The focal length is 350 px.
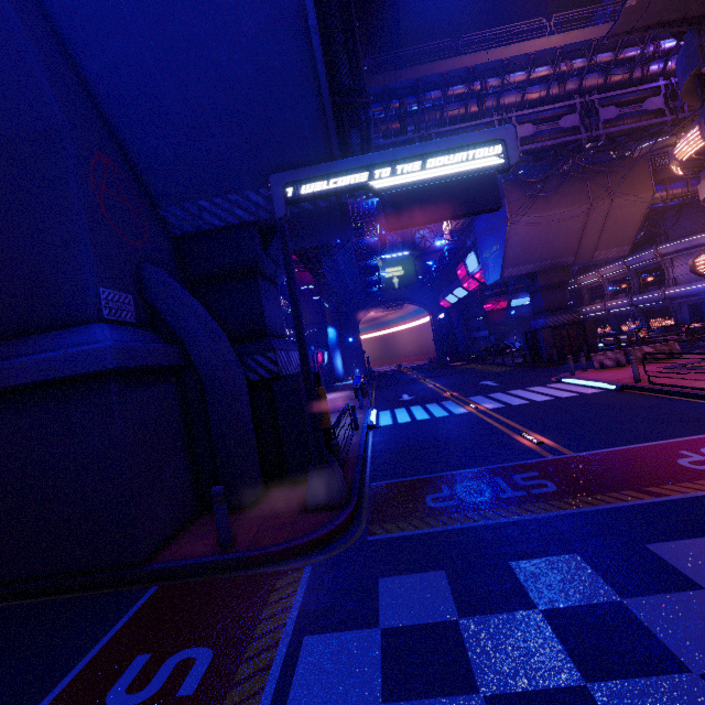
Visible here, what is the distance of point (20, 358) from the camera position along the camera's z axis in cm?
613

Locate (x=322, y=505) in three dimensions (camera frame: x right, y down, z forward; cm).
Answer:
(-63, 318, 734)

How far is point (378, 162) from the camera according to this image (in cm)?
757

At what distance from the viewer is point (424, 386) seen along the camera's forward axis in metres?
28.2

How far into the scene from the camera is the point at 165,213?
9.46 meters

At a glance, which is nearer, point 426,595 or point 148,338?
point 426,595

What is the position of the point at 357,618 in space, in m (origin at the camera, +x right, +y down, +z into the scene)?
(0.06, 3.28, 4.34)

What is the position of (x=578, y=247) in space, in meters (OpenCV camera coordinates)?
(17.47, -8.12, 27.20)

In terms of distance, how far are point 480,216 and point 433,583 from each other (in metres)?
31.5

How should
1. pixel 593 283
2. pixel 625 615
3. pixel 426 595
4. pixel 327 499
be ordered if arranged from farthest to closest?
pixel 593 283 → pixel 327 499 → pixel 426 595 → pixel 625 615

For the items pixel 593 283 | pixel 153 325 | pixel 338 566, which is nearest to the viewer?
pixel 338 566

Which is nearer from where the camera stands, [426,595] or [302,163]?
[426,595]

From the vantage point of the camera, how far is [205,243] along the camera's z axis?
998 cm

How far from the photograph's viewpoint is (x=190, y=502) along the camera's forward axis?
26.0ft

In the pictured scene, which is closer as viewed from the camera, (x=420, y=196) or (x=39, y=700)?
(x=39, y=700)

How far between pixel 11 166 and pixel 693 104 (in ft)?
82.3

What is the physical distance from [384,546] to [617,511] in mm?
3810

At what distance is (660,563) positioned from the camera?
440 centimetres

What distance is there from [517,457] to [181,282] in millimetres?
10202

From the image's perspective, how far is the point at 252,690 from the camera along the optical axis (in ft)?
11.8

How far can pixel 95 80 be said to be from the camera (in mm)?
7473

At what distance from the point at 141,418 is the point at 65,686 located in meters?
3.86

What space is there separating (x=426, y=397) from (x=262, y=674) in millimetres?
19037
